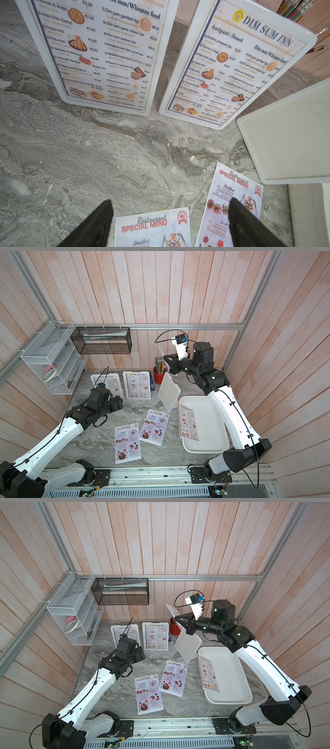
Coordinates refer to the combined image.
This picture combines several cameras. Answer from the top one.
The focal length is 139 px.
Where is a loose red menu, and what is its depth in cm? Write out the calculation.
Location: (153, 227)
Opposite edges: (115, 227), (189, 227)
Apparent size = 189 − 115 = 74 px
Physical size ≈ 13.9 cm
Depth = focal length × physical size / apparent size = 139 × 13.9 / 74 = 26.1 cm
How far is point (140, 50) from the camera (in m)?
0.191
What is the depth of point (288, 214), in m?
0.343
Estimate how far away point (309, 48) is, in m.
0.190
